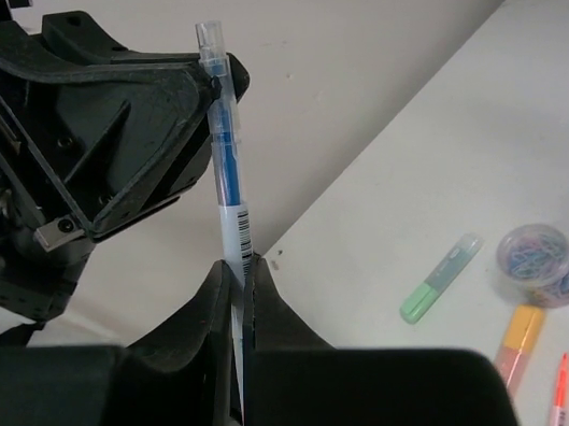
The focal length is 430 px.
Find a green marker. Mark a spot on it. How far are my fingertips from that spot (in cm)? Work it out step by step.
Where the fingertips would meet: pixel (244, 267), depth ~ 14.9 cm
Green marker: pixel (439, 278), depth ~ 46.7 cm
Ahead = object depth - fingertip depth = 46.7 - 14.9 = 31.8 cm
Right of the fingertips ~ 20.4 cm
Down from the fingertips ~ 5.3 cm
Total distance = sqrt(ahead**2 + right**2 + down**2) = sqrt(31.8**2 + 20.4**2 + 5.3**2) = 38.2 cm
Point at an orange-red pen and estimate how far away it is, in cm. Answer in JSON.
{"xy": [556, 403], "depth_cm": 33.7}
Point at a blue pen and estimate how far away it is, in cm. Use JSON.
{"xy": [227, 167], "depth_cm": 13.2}
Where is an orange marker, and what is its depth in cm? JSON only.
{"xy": [516, 341], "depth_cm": 37.1}
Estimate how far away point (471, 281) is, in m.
0.449
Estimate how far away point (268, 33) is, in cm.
63.7
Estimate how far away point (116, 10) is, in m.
0.579
